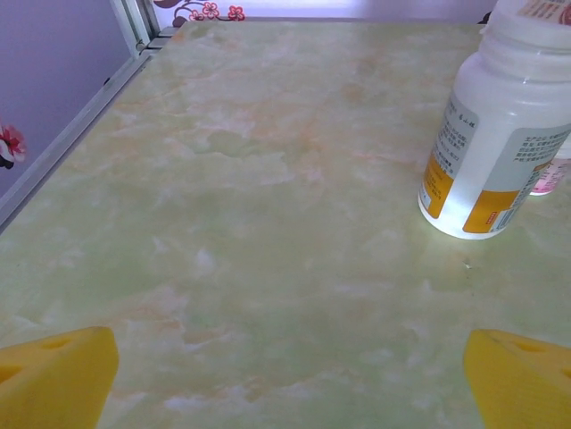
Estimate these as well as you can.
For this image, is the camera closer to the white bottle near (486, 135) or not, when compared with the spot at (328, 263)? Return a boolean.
true

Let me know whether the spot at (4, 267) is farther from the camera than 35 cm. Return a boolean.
false

